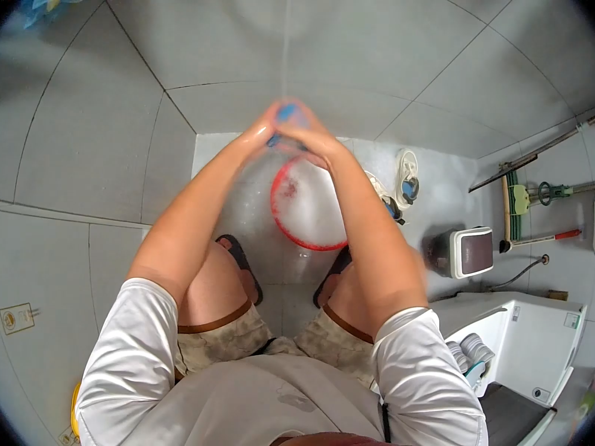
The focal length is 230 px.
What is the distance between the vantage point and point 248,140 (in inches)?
14.81

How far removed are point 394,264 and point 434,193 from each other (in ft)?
2.71

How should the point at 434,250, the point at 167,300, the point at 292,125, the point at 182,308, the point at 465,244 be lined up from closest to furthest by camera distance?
the point at 167,300, the point at 182,308, the point at 292,125, the point at 465,244, the point at 434,250

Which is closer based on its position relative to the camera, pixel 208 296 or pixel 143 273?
pixel 143 273

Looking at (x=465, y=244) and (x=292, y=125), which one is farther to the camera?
(x=465, y=244)

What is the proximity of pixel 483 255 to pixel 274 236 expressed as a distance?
835 mm

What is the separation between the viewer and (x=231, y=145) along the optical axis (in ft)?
1.20

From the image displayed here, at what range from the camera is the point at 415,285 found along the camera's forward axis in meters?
0.29

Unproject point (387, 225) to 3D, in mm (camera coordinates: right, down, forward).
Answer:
(139, 5, 339)

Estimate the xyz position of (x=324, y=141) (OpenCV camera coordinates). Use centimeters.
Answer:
(4.8, -14.4, 38.6)

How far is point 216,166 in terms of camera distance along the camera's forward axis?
1.158 feet

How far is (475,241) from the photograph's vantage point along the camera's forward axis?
657mm

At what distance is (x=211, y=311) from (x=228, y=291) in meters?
0.06

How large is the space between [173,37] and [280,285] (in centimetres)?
90.1

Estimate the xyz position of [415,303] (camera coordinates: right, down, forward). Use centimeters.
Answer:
(16.8, 11.5, 28.1)

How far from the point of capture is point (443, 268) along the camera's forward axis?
743 millimetres

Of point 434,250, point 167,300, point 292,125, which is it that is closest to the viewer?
point 167,300

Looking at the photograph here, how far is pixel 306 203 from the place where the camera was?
78.2 cm

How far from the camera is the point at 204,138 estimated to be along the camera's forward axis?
89.0cm

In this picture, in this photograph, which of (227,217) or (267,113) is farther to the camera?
(227,217)

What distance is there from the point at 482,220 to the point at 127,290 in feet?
4.72

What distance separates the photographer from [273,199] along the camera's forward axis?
2.575 ft

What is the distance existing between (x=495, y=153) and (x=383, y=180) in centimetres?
66.3
